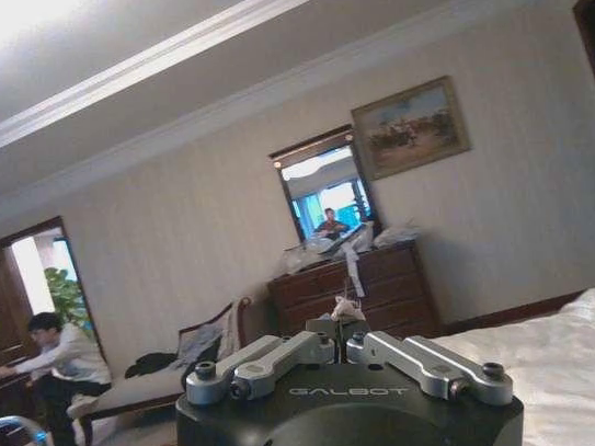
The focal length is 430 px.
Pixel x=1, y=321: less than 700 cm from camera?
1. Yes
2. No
1. Yes
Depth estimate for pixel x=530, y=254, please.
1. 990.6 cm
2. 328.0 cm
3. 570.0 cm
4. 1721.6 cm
2. 328.0 cm
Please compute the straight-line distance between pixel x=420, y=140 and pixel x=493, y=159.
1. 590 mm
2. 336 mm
1. 590 mm
